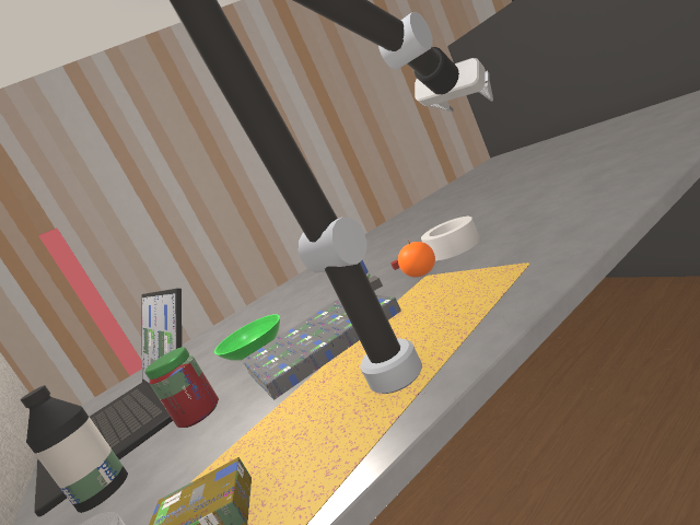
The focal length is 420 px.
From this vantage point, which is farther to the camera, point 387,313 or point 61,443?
point 387,313

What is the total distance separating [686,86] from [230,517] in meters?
1.643

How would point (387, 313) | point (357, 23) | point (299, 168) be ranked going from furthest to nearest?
point (387, 313)
point (357, 23)
point (299, 168)

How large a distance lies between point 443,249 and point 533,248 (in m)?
0.191

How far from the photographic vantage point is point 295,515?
0.374m

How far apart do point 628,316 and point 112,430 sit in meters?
1.590

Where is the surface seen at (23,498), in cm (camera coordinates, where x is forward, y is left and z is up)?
(69.4, 53.9, -38.9)

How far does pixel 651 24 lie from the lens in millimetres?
1278

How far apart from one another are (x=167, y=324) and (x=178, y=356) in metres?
0.155

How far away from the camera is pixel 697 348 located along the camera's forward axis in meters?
1.210

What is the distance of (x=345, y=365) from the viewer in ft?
2.000

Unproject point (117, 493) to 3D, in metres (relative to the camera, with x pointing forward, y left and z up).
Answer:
(0.563, 0.311, -0.310)

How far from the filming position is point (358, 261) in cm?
46.1

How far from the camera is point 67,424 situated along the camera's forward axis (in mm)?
546

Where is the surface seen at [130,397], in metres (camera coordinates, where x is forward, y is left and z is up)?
(0.910, 0.475, -0.292)

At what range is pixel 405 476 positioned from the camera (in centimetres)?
38.7

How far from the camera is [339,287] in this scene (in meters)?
0.472

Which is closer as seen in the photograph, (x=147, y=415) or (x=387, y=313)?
(x=387, y=313)

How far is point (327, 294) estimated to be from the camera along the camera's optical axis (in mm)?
1015

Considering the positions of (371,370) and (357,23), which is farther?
(357,23)

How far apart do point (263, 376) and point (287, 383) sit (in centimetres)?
4.5

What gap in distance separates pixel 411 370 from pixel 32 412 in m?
0.491

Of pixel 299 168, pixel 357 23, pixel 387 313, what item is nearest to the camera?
pixel 299 168
